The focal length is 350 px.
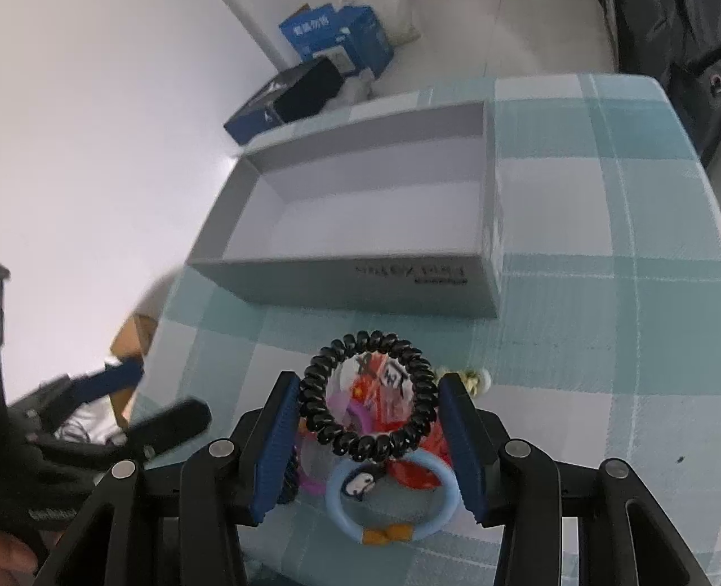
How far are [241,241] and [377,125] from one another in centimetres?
12.9

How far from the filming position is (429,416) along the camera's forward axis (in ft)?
0.358

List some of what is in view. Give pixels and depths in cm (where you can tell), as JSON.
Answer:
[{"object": "open grey cardboard box", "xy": [362, 283], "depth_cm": 16.6}, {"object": "black coiled hair tie", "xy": [369, 396]}]

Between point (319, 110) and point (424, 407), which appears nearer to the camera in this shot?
point (424, 407)

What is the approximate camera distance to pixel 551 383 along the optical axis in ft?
0.452

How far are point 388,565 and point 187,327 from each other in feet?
0.797

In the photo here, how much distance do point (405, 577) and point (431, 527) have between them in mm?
31

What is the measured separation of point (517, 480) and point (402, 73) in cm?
139.6

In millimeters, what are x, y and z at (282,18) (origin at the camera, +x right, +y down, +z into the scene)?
(-331, -1120, 1070)

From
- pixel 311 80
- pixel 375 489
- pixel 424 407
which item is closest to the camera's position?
pixel 424 407

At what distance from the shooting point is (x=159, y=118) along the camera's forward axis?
2.663ft

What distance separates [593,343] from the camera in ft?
0.442

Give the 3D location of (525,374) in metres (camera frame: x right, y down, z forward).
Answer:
(0.076, 0.038, 0.146)

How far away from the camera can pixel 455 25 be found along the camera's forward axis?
3.962 ft

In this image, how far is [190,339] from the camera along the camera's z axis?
0.875ft

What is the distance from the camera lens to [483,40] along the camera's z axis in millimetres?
1054

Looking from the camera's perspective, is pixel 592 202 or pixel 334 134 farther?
pixel 334 134

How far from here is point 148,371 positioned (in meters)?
0.278
